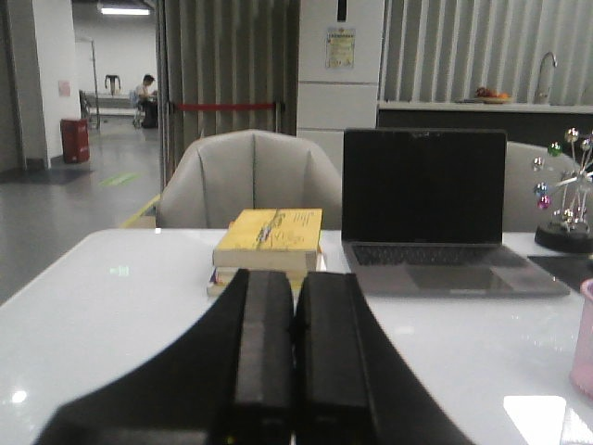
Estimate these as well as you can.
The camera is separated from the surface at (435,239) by 84.2 cm.
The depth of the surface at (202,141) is 119.2 cm.
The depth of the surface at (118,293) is 63.0 cm.
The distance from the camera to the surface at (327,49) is 322.1 cm.
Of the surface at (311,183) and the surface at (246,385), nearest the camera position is the surface at (246,385).
